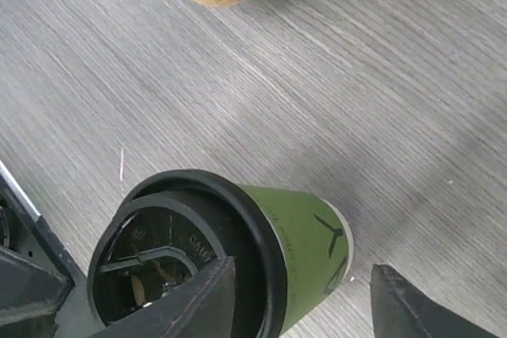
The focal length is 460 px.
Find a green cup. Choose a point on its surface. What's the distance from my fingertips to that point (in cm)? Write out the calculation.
Where the fingertips would meet: at (300, 274), depth ≈ 14.9 cm
Green cup: at (186, 219), depth ≈ 16.6 cm
Forward = object depth − fingertip depth = 16.6 − 14.9 = 1.7 cm
Right of the fingertips ≈ -4.2 cm
Down from the fingertips ≈ -1.8 cm
Straight-line distance = √(forward² + right² + down²) = √(1.7² + (-4.2)² + (-1.8)²) = 4.9 cm
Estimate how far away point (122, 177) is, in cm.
34.9
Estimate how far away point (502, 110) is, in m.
0.22
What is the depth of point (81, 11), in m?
0.35
